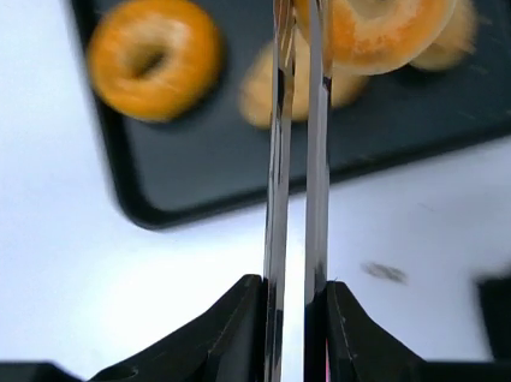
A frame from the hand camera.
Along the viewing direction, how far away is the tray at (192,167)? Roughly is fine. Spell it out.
thirty-seven centimetres
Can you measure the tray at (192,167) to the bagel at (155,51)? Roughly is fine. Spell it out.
nine centimetres
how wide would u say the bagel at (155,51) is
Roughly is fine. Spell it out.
ten centimetres
